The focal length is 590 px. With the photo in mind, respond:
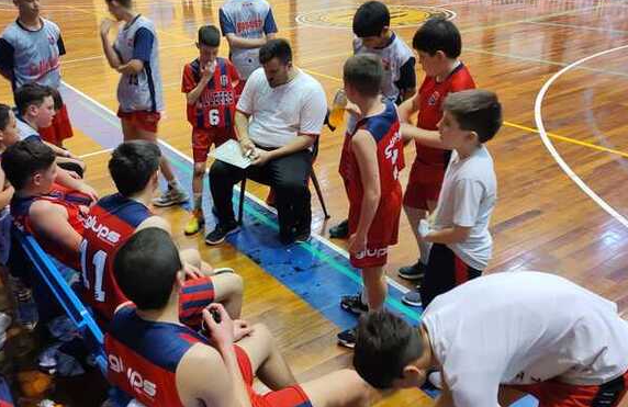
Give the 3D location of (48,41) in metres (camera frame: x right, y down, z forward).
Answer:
(-2.21, -1.35, 4.78)

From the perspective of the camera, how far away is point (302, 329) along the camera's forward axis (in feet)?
11.6

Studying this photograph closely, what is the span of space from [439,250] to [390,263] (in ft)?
4.40

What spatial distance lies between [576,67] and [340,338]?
7420 mm

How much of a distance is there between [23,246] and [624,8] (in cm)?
1437

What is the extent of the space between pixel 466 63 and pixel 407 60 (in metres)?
5.64

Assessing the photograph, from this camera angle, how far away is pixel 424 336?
1.89 metres

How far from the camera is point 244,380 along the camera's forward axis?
7.25 ft

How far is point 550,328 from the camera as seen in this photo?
6.33 ft

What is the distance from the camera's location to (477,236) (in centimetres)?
276

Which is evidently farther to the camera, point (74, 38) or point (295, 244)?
point (74, 38)

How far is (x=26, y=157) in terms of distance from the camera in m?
3.00

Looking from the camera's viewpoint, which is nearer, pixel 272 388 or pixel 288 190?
pixel 272 388

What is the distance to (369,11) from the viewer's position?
12.3 feet

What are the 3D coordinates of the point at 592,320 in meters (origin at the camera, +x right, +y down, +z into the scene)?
(0.90, 0.38, 1.97)

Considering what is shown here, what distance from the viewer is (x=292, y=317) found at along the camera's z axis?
12.0 ft

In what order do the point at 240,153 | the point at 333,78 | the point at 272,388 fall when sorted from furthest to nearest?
1. the point at 333,78
2. the point at 240,153
3. the point at 272,388

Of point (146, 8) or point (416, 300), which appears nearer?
point (416, 300)

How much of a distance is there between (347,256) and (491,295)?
2410mm

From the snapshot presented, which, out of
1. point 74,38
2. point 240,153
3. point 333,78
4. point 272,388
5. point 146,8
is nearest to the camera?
point 272,388

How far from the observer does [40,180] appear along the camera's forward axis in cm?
308

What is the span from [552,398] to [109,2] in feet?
13.6

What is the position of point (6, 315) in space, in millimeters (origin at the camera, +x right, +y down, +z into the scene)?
(-1965, 715, 3631)
